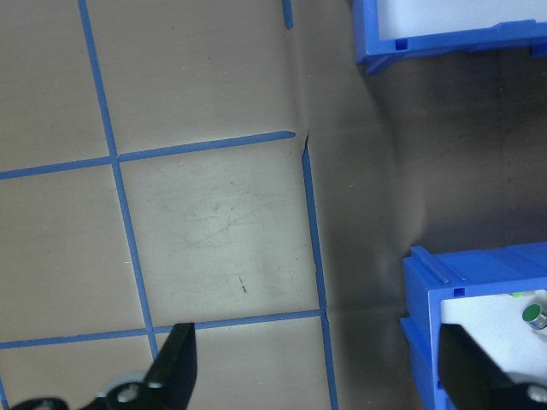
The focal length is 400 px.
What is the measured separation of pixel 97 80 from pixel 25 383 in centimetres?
44.4

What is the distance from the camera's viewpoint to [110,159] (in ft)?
1.648

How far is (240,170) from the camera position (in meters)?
0.497

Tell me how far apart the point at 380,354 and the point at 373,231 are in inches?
6.80

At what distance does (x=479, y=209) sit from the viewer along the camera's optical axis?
19.35 inches

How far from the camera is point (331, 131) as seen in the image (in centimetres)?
48.3

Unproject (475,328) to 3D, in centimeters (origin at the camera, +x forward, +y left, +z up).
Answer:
(50.0, -25.1, -15.6)

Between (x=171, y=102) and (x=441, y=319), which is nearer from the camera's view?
(x=441, y=319)

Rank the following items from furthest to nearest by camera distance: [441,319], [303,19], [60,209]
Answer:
[60,209] → [303,19] → [441,319]

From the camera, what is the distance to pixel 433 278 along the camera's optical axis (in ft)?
1.360

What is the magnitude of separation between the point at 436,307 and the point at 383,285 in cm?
13.7

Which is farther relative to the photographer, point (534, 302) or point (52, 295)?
point (52, 295)

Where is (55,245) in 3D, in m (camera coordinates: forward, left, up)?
(0.527, 0.296, -0.054)

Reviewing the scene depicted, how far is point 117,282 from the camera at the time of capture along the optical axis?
1.746 ft

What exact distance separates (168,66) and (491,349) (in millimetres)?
538

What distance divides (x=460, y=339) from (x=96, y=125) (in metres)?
0.488

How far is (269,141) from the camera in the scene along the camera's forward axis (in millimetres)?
488

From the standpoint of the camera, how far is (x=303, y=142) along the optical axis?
0.487m

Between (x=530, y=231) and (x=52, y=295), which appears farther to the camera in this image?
(x=52, y=295)

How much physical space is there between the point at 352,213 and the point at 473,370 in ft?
1.283

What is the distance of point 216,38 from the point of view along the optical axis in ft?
1.540

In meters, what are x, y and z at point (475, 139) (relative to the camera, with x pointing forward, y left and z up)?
(0.476, -0.239, 0.079)

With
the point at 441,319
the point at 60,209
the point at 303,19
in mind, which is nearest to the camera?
the point at 441,319
